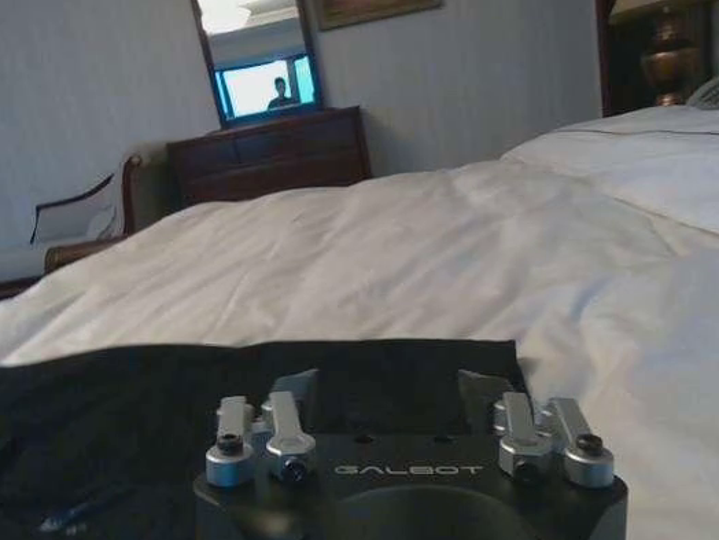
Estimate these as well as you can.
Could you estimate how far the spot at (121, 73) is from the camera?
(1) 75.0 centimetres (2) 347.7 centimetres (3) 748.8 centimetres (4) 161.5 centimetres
(2) 347.7 centimetres

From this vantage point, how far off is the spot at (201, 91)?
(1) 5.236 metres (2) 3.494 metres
(2) 3.494 metres

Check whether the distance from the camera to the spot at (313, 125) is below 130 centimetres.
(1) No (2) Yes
(1) No

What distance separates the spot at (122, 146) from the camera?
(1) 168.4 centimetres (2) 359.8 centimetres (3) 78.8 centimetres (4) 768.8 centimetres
(2) 359.8 centimetres

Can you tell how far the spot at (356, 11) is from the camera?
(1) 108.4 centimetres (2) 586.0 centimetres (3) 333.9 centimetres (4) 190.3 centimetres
(3) 333.9 centimetres

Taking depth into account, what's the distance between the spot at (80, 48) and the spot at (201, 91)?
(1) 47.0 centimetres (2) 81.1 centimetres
(2) 81.1 centimetres

